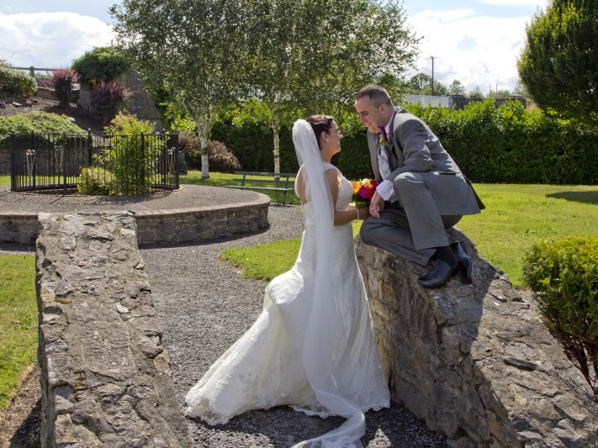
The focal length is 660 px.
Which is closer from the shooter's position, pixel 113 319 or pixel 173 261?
pixel 113 319

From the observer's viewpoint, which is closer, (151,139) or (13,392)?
(13,392)

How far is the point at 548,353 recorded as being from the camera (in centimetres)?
375

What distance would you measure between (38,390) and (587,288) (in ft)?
13.6

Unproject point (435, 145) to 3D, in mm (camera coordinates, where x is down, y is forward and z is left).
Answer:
(-549, 4609, -956)

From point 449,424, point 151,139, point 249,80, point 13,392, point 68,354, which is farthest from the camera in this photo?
point 249,80

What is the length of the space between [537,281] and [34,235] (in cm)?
871

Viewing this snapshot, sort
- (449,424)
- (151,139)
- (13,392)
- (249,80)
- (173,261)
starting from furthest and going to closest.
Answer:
(249,80) > (151,139) > (173,261) > (13,392) > (449,424)

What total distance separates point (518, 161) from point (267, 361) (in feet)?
77.4

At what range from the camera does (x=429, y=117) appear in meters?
27.4

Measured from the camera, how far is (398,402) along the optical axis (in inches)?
192

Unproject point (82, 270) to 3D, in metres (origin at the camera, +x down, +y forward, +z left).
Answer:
(0.29, 4.20, 1.38)

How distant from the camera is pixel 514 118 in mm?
26184

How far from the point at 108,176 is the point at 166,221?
3.64m

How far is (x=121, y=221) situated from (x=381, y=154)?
1990 mm

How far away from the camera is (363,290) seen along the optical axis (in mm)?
4931

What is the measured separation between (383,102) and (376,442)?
2331 mm

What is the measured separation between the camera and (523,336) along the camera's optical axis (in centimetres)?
386

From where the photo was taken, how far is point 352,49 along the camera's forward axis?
2396cm

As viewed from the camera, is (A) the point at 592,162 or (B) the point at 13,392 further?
(A) the point at 592,162

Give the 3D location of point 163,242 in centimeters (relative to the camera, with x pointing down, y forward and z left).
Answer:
(32, 1155, 237)

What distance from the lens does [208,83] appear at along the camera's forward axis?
76.1ft

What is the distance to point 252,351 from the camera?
15.4ft
